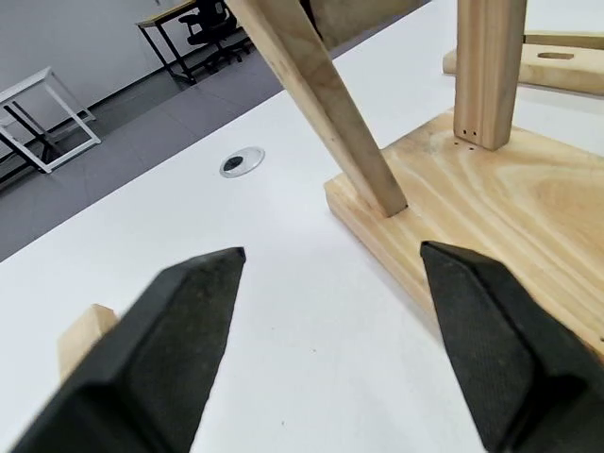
Input: Work out how far the seat board seen at (510, 198) is from the point at (491, 121). In centimeters, please.
Output: About 5.7 centimetres.
Input: How far does the camera sit from the seat board seen at (510, 198)? In centimeters, please.
Output: About 17.0 centimetres.
Input: how far apart the point at (334, 319) and the round metal grommet seen at (243, 160)
In centimeters, please.
Output: About 25.0 centimetres.
Input: depth of the round metal grommet seen at (243, 160)
In centimeters, please.
Output: About 35.5 centimetres.
Input: Depth of the point at (62, 232) from the viewer? In centimeters, please.
Output: About 36.8 centimetres.
Input: How far away from the viewer does the point at (578, 291) sit? In centimeters, please.
Output: About 12.7 centimetres.
